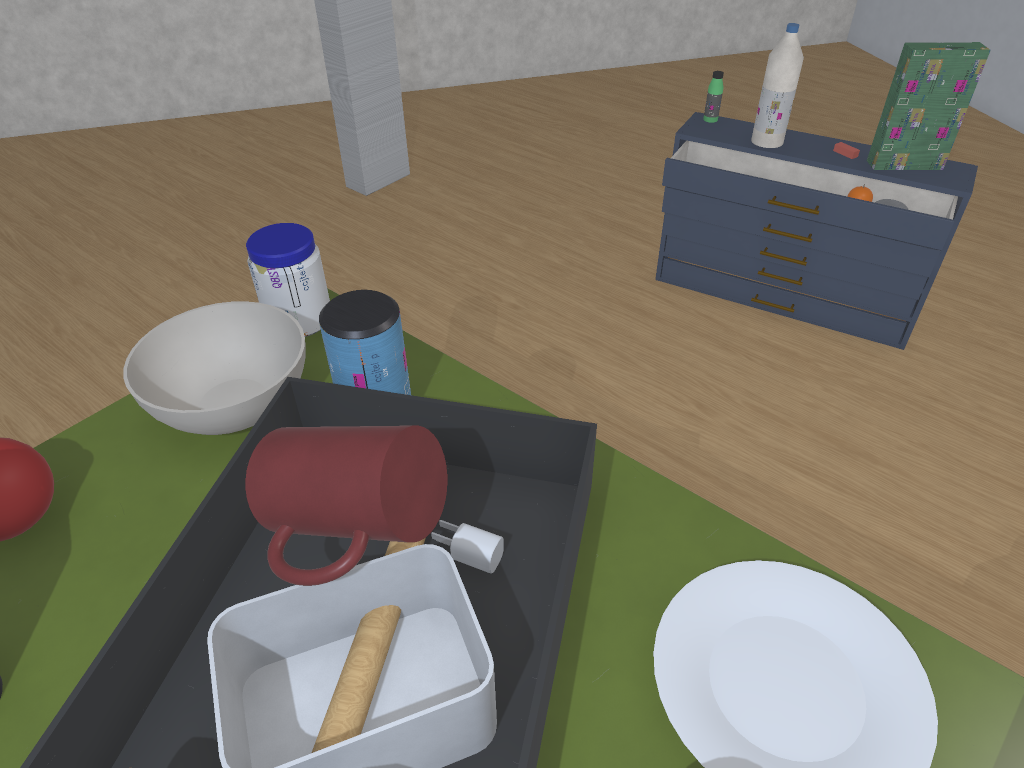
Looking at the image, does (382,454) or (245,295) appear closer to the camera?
(382,454)

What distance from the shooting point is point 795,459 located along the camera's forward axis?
1910 mm

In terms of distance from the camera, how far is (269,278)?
2.396ft

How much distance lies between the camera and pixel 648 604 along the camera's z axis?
0.548 m

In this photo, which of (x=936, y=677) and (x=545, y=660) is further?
(x=936, y=677)

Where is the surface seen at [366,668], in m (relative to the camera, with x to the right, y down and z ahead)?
(-0.094, 0.184, 0.485)

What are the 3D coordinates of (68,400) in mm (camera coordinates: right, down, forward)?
(-1243, 46, 2105)

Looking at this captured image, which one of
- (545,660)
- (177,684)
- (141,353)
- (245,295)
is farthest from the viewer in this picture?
(245,295)

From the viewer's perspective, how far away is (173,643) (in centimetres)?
51.1

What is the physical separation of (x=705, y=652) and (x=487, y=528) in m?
0.186

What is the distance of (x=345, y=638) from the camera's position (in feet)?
1.719

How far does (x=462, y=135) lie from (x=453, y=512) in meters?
3.050

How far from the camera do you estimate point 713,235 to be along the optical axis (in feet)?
7.361

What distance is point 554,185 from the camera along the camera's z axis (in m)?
3.028

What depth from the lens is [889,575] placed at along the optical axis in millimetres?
1652

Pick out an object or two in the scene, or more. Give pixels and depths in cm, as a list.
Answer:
- plug [473,546]: 55.3 cm
- can [365,341]: 59.8 cm

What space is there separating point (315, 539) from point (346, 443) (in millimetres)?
152

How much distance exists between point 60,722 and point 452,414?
32.1 centimetres
